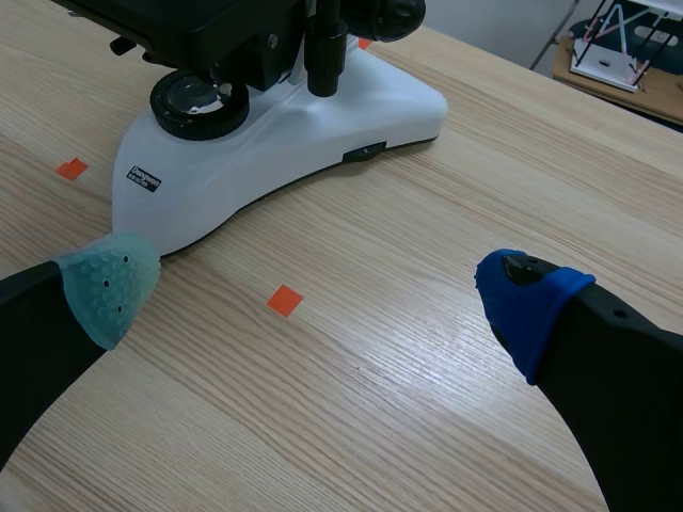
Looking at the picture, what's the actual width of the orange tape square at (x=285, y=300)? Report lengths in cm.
1.9 centimetres.
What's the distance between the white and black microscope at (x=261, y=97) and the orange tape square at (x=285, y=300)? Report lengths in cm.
14.8 centimetres.
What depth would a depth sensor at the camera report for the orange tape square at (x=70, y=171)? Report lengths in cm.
34.1 centimetres.
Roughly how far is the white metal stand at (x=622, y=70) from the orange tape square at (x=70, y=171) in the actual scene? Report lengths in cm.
115.3 centimetres.
